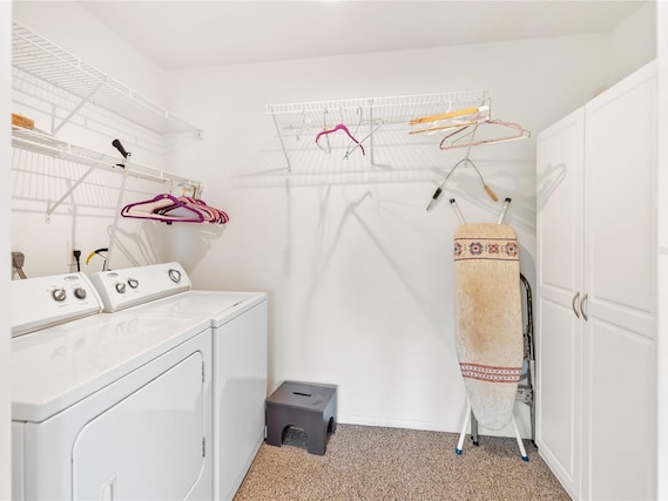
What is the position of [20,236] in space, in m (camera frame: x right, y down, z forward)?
(-1.38, -0.06, 1.42)

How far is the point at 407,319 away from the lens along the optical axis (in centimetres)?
220

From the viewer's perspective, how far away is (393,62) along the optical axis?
2.18 metres

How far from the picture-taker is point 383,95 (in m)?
2.19

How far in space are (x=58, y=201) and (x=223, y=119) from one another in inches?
46.5

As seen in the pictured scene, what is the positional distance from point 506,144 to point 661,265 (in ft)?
6.01

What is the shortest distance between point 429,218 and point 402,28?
1139 millimetres

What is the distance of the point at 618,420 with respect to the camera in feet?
4.36

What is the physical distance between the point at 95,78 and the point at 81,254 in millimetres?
880

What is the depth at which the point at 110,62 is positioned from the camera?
190 centimetres

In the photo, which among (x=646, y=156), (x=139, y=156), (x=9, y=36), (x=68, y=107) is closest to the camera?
(x=9, y=36)

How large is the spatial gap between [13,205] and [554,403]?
277 cm

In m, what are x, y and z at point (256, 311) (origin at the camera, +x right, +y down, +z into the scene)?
(-0.45, 0.36, 1.92)

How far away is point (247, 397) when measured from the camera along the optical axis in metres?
1.75

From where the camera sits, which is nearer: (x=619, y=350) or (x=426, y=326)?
(x=619, y=350)

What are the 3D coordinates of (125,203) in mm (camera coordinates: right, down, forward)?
(-1313, -294, 2039)

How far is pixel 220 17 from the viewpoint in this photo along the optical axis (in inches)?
72.0

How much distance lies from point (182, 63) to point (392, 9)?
4.86 feet

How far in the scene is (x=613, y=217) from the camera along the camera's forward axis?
4.43 feet

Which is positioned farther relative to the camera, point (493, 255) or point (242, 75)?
point (242, 75)

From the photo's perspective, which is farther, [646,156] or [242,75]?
[242,75]

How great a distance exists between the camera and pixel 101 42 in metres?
1.84

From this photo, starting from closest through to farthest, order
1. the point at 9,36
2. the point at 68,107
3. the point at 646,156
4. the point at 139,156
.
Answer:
the point at 9,36
the point at 646,156
the point at 68,107
the point at 139,156
